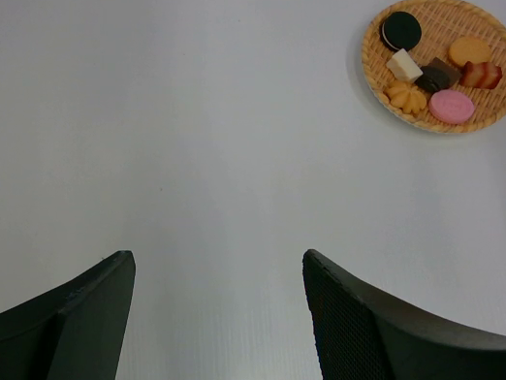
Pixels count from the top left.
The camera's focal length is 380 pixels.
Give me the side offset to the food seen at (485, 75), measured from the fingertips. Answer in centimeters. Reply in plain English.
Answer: The lateral offset of the food seen at (485, 75) from the gripper fingertips is 28.7 cm right.
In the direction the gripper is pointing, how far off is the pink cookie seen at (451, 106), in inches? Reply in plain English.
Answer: The approach depth from the fingertips to the pink cookie seen at (451, 106) is about 10.4 in.
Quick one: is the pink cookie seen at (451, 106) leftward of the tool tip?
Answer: nope
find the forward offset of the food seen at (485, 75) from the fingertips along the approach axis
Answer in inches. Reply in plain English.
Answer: The food seen at (485, 75) lies ahead of the gripper tips, along the gripper axis, by 11.5 in.
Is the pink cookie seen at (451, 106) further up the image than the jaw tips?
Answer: Yep.
